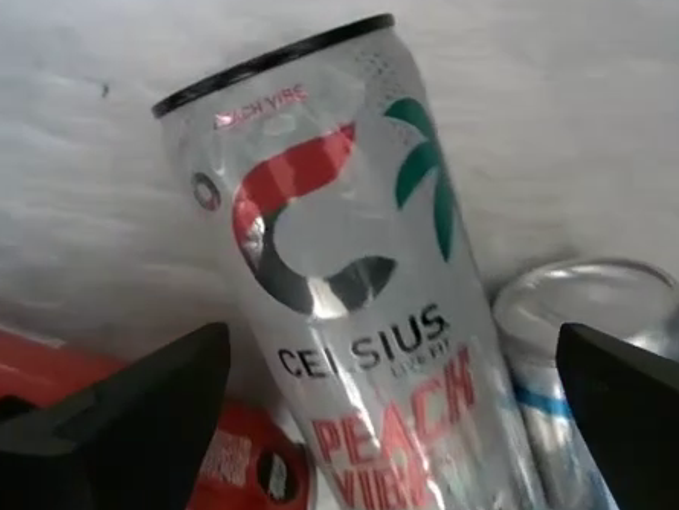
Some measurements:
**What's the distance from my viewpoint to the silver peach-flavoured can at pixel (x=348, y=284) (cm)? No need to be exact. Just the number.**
9

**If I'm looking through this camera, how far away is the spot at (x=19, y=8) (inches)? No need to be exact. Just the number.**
5

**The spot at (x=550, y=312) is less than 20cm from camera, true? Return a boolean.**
True

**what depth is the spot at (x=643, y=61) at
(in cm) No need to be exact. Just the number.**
15

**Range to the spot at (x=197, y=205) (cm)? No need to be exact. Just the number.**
9

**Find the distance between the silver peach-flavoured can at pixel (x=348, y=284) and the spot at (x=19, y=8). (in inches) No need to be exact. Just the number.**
4

